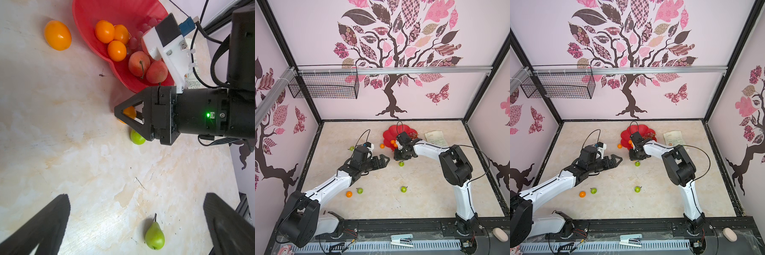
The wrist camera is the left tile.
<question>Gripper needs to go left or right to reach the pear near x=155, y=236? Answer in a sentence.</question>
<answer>To bring the tool in line with the pear near x=155, y=236, nudge it right.</answer>
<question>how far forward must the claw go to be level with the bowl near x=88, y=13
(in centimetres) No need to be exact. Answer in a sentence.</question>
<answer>The approach-axis offset between the TCP and the bowl near x=88, y=13 is 22 cm.</answer>
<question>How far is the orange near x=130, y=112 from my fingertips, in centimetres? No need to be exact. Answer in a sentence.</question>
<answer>The straight-line distance between the gripper tips and the orange near x=130, y=112 is 16 cm.</answer>
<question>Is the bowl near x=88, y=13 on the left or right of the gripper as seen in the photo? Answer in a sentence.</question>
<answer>The lateral correction needed for the bowl near x=88, y=13 is to the left.</answer>
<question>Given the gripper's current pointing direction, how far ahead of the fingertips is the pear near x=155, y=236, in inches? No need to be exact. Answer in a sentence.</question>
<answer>The fingertips would draw even with the pear near x=155, y=236 after a forward move of 3 in.</answer>
